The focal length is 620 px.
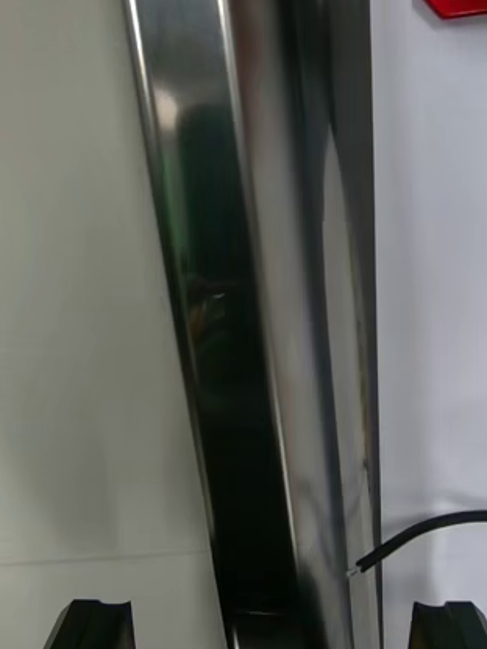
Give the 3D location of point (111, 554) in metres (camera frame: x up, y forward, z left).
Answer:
(-0.044, 0.118, 0.025)

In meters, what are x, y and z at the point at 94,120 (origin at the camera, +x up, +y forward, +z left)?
(0.032, 0.096, 0.023)

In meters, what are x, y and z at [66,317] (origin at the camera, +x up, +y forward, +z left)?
(0.001, 0.106, 0.030)

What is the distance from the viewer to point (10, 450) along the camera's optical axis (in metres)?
0.114

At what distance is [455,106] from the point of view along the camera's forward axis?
0.089 meters

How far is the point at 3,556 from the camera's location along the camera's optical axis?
0.395ft

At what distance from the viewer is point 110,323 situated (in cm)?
10.5

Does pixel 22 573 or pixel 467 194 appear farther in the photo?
pixel 22 573

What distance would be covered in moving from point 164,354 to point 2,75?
50 mm

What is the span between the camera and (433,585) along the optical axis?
0.112 m

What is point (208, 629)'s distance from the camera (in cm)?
12.2

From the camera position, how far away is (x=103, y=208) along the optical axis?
0.327 feet

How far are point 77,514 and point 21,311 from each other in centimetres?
4.0

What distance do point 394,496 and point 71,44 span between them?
3.57 inches

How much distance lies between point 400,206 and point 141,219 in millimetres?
41

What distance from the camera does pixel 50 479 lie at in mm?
115

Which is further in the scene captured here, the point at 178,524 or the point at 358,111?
the point at 178,524

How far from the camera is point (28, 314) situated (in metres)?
0.106

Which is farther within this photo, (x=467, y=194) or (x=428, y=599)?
(x=428, y=599)

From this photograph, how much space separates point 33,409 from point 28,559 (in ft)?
0.104

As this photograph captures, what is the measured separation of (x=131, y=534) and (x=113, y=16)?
89 mm
